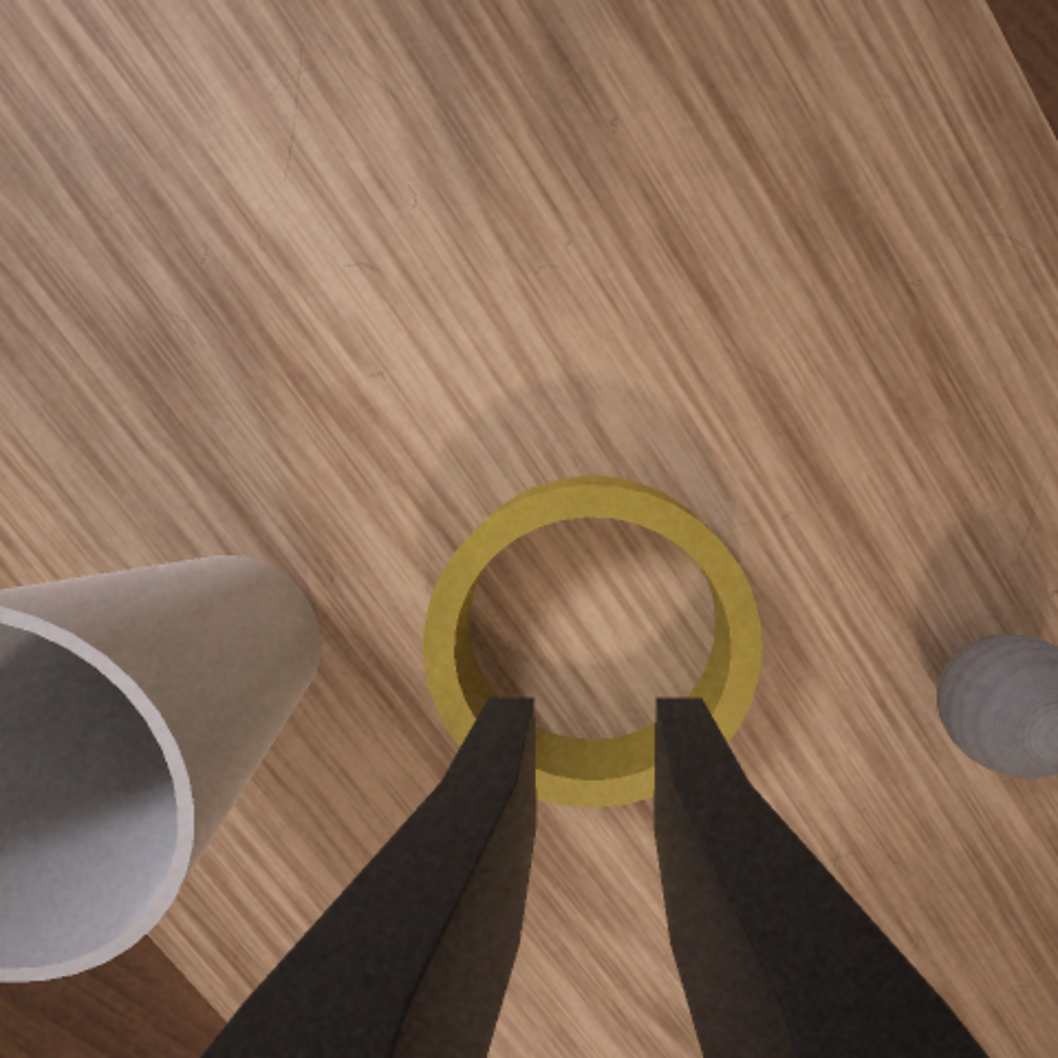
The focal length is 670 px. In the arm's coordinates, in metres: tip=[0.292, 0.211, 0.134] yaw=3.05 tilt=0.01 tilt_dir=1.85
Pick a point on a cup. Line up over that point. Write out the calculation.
Cup: at (65, 759)
Going straight down, the gripper lands at: (593, 595)
Error right in the image: about -0.134 m
Error up in the image: about -0.030 m
Image right, in the arm's axes = (cos(yaw), sin(yaw)) = (cos(3.05), sin(3.05)) = (-0.996, 0.091)
Image up, in the arm's axes = (-sin(yaw), cos(yaw)) = (-0.091, -0.996)
Move = error right * image right + error up * image up = -0.134 * (-0.996, 0.091) + (-0.030) * (-0.091, -0.996) = (0.136, 0.018) m
New position = tip + move = (0.292, 0.211) + (0.136, 0.018) = (0.428, 0.229) m
Length of the move = sqrt(0.136^2 + 0.018^2) = 0.137 m
Lined up already (within 0.02 m)? 0.137 >= 0.02, so no
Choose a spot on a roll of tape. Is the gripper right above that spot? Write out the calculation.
Roll of tape: at (569, 757)
Going straight down, the gripper lands at: (593, 595)
Error right in the image: about -0.007 m
Error up in the image: about -0.047 m
Image right, in the arm's axes = (cos(yaw), sin(yaw)) = (cos(3.05), sin(3.05)) = (-0.996, 0.091)
Image up, in the arm's axes = (-sin(yaw), cos(yaw)) = (-0.091, -0.996)
Move = error right * image right + error up * image up = -0.007 * (-0.996, 0.091) + (-0.047) * (-0.091, -0.996) = (0.011, 0.046) m
New position = tip + move = (0.292, 0.211) + (0.011, 0.046) = (0.303, 0.257) m
Length of the move = sqrt(0.011^2 + 0.046^2) = 0.047 m
Lined up (within 0.02 m)? 0.047 >= 0.02, so no
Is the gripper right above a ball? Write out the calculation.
Ball: at (1019, 706)
Going straight down, the gripper lands at: (593, 595)
Error right in the image: about 0.111 m
Error up in the image: about -0.020 m
Image right, in the arm's axes = (cos(yaw), sin(yaw)) = (cos(3.05), sin(3.05)) = (-0.996, 0.091)
Image up, in the arm's axes = (-sin(yaw), cos(yaw)) = (-0.091, -0.996)
Move = error right * image right + error up * image up = 0.111 * (-0.996, 0.091) + (-0.020) * (-0.091, -0.996) = (-0.109, 0.030) m
New position = tip + move = (0.292, 0.211) + (-0.109, 0.030) = (0.183, 0.241) m
Length of the move = sqrt((-0.109)^2 + 0.030^2) = 0.113 m
Lined up (within 0.02 m)? 0.113 >= 0.02, so no
